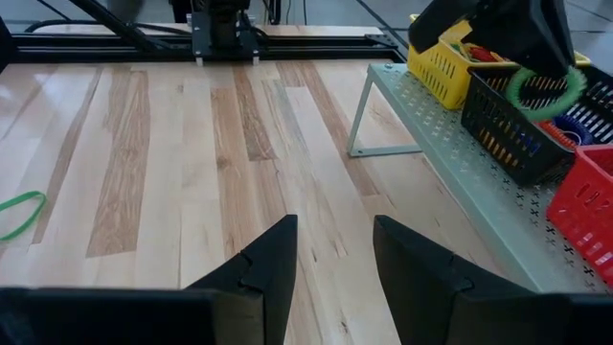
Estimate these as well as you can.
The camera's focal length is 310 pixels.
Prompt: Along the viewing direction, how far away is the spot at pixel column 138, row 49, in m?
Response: 0.572

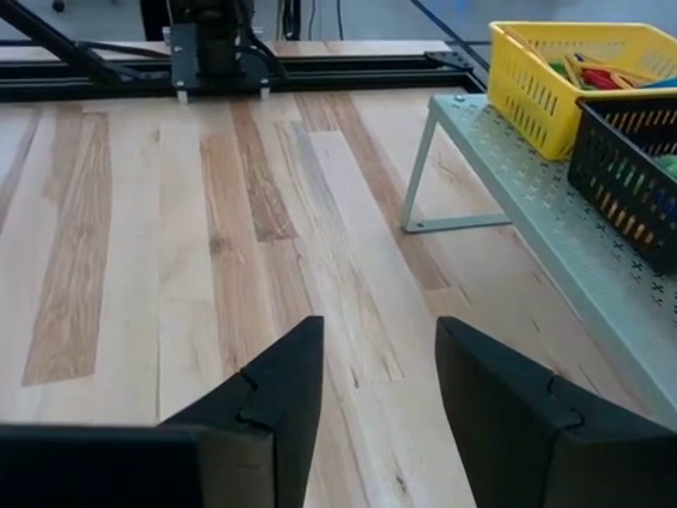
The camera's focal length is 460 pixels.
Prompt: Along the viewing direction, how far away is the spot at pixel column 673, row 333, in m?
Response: 0.221

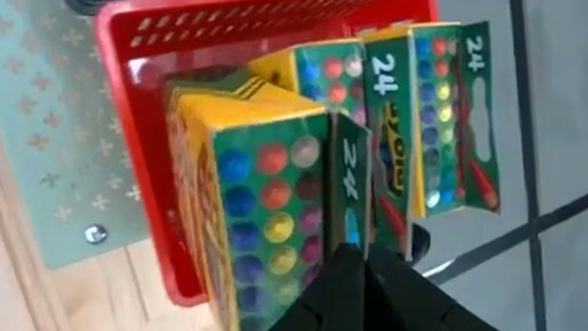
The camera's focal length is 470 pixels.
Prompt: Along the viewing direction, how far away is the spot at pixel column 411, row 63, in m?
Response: 0.164

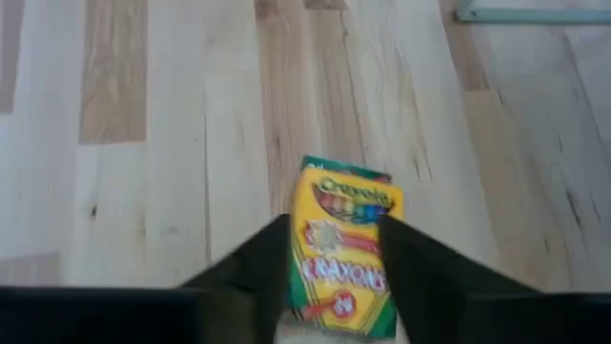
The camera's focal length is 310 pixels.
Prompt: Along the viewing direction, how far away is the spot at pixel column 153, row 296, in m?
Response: 0.035

